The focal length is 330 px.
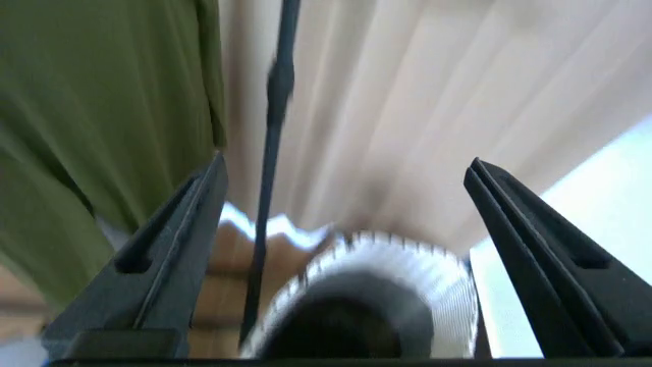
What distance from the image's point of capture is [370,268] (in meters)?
0.82

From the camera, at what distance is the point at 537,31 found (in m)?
0.61

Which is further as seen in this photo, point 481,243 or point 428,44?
point 481,243

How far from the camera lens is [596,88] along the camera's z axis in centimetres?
69.1

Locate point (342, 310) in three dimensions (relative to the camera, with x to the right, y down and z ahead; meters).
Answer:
(0.056, 0.356, 0.934)

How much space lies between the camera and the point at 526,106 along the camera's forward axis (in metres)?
0.74

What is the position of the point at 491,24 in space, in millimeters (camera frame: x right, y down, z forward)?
(310, -294, 601)

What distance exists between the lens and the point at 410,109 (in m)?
0.76

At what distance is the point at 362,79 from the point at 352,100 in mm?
61

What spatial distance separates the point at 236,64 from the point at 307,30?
0.16 metres

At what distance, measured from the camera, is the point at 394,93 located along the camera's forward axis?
723mm

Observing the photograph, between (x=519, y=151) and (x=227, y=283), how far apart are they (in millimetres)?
871

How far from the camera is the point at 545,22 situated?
1.965 ft

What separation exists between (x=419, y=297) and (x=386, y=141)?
39.2 cm

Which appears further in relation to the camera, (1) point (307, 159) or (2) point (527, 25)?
(1) point (307, 159)

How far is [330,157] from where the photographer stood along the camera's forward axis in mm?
901

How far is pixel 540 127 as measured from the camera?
2.554 ft

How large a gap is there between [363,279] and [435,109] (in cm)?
46.3

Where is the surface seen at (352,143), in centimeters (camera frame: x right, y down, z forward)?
(7.7, -10.7, 85.5)

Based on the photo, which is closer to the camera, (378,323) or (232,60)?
(232,60)

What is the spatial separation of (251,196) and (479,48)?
0.73 metres
